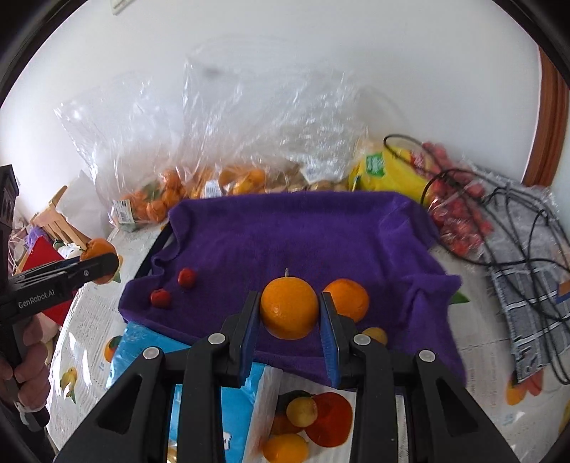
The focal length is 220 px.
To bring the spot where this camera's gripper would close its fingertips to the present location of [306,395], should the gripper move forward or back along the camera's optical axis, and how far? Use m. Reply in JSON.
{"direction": "forward", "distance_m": 0.027}

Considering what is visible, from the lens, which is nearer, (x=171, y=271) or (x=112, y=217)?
(x=171, y=271)

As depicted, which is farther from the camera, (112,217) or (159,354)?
(112,217)

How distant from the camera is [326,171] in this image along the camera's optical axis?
284 mm

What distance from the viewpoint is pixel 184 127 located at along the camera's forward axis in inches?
10.75

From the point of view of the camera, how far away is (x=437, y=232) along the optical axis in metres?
0.21

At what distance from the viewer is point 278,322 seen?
101 millimetres

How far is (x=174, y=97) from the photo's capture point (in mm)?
288

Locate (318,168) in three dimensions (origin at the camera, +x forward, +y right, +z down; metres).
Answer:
(0.286, 0.041, -0.100)

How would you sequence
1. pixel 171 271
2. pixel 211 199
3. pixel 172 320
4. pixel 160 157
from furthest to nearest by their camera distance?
pixel 160 157 > pixel 211 199 > pixel 171 271 > pixel 172 320

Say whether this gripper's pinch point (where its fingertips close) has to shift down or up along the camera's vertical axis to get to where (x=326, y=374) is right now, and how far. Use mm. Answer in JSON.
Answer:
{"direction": "down", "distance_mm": 65}

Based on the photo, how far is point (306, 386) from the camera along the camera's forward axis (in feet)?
0.53

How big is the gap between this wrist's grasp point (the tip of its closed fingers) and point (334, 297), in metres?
0.06

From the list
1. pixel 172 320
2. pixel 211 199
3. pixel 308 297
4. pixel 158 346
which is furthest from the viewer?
pixel 211 199

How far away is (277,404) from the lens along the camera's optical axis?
0.506ft

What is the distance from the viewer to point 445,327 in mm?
156

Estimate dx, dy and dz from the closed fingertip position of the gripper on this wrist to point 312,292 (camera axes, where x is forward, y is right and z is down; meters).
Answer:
(-0.017, 0.012, -0.010)

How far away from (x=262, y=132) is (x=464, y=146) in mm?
366

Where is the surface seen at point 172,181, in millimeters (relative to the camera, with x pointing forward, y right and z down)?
(376, -226, -117)

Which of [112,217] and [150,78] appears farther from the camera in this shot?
[112,217]

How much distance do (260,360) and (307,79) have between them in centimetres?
31.7

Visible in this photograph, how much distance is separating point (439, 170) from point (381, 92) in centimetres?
15.0

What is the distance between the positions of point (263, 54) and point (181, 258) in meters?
0.31

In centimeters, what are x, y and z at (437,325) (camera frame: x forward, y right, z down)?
(14.9, 13.0, 7.3)

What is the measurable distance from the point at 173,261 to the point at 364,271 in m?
0.26

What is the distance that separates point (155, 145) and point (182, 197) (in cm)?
12.1

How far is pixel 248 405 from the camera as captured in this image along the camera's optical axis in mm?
112
